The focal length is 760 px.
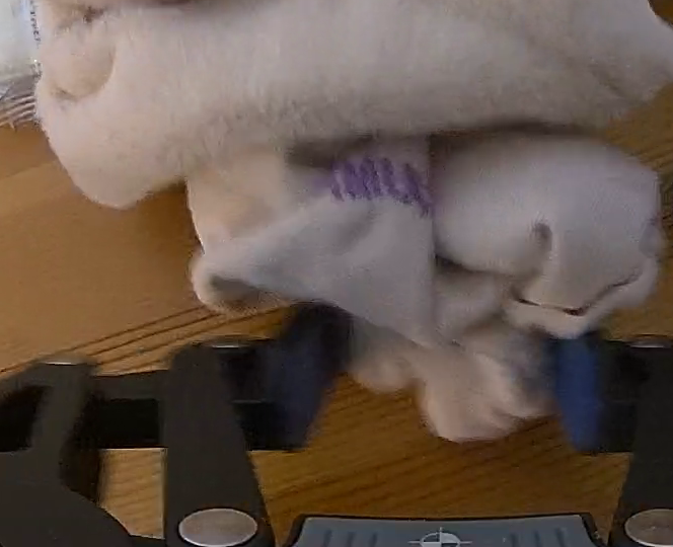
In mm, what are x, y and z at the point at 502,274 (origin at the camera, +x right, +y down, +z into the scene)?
(27, 0, 122)

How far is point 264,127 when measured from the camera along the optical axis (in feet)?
0.36

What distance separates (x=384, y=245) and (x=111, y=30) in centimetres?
5.4

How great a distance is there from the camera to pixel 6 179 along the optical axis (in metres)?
0.19

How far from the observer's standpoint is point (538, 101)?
0.12 metres

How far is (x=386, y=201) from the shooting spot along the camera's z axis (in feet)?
0.38

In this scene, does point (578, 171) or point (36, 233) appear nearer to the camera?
point (578, 171)

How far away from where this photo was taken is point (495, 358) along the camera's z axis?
12.6cm

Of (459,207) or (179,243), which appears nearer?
(459,207)

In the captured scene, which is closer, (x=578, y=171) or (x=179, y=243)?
(x=578, y=171)

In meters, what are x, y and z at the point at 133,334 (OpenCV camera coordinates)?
(-0.049, 0.016, 0.178)

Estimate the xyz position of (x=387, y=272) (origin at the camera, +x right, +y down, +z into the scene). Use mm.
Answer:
(8, 0, 118)

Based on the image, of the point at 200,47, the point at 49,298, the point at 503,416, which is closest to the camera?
the point at 200,47

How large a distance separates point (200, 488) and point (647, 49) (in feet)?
0.33

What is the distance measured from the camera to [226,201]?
0.12 meters

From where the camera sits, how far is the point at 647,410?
0.276 ft

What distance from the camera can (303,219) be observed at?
0.367ft

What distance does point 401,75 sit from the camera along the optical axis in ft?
0.35

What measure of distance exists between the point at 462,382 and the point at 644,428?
0.05m

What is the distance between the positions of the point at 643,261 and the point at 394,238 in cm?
4.4

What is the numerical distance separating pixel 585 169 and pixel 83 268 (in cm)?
12.3

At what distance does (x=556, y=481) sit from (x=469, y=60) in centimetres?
10.0

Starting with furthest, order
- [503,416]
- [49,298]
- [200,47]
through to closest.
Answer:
[49,298]
[503,416]
[200,47]
